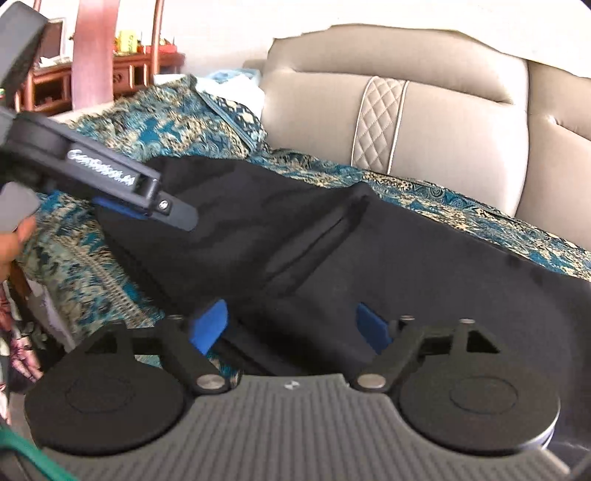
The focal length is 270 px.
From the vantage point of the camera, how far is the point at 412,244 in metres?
0.24

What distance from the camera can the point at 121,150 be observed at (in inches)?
16.14

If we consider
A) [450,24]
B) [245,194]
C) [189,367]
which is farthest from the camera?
[450,24]

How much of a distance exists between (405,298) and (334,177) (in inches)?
13.66

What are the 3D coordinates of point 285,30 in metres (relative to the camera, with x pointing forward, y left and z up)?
(0.608, 0.020, 0.566)

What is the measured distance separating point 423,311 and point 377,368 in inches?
5.54

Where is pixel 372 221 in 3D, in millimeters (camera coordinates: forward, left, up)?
(271, -80, 14)

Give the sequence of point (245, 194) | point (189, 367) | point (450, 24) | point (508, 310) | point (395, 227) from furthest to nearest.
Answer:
point (450, 24) > point (245, 194) > point (395, 227) > point (508, 310) > point (189, 367)

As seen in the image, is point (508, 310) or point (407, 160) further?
point (407, 160)

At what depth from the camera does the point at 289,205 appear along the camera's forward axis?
0.30 m

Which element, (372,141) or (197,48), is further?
(197,48)

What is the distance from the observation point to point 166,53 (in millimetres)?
1089

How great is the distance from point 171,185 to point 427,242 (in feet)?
1.05

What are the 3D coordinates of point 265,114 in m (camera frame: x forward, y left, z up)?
(0.645, 0.069, 0.302)

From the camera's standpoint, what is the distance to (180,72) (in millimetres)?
1197

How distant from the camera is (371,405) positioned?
4.8cm

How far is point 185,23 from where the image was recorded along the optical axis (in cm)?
106.5

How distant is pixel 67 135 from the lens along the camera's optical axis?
92 mm

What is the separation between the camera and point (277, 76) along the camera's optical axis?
643 millimetres

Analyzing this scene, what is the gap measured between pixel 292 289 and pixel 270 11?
3.764 feet

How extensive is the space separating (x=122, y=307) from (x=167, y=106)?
502mm

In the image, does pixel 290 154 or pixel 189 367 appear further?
pixel 290 154

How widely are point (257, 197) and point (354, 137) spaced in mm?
322
